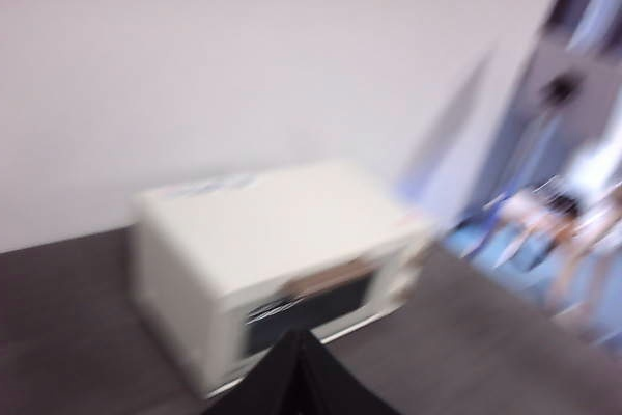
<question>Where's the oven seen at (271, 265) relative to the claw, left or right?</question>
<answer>left</answer>
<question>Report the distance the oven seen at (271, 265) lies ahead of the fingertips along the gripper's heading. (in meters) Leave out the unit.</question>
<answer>0.38</answer>
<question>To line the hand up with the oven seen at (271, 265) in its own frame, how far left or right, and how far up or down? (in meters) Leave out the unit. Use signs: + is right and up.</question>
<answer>[-0.03, -0.13]</answer>
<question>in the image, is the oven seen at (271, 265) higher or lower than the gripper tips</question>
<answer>higher</answer>
